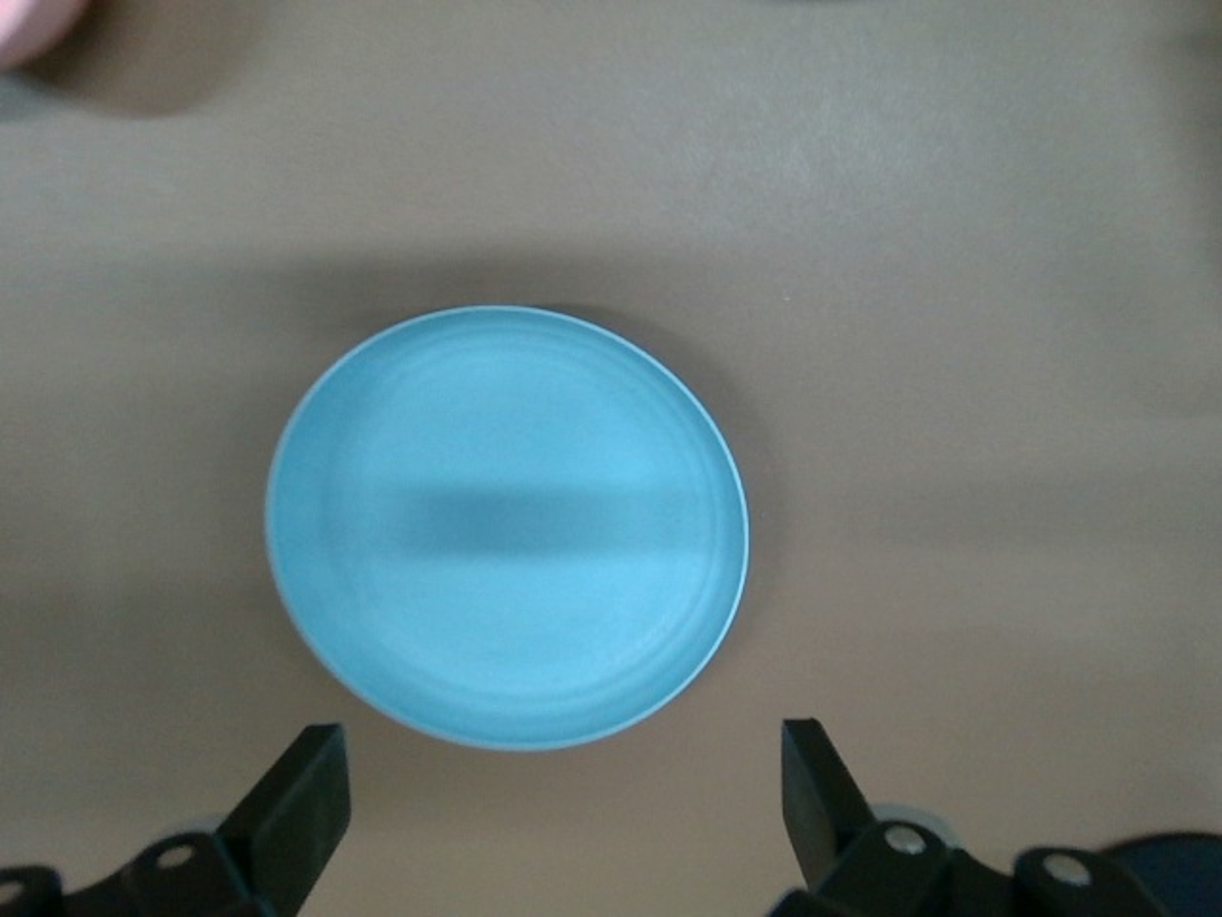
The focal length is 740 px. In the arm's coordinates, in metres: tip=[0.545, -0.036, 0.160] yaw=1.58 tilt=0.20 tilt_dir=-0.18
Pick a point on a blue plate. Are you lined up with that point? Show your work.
Blue plate: pixel (506, 507)
Going straight down, the gripper lands at: (600, 487)
Error right in the image ≈ -0.040 m
Error up in the image ≈ -0.009 m
Image right, in the arm's axes = (cos(yaw), sin(yaw)) = (cos(1.58), sin(1.58)) = (-0.009, 1.000)
Image up, in the arm's axes = (-sin(yaw), cos(yaw)) = (-1.000, -0.009)
Move = error right × image right + error up × image up = -0.040 × (-0.009, 1.000) + (-0.009) × (-1.000, -0.009) = (0.009, -0.040) m
Goal = tip + move = (0.545, -0.036) + (0.009, -0.040) = (0.554, -0.076) m
Distance to move = √(0.009² + (-0.040)²) = 0.041 m
Lined up (within 0.02 m)? 0.041 ≥ 0.02, so no
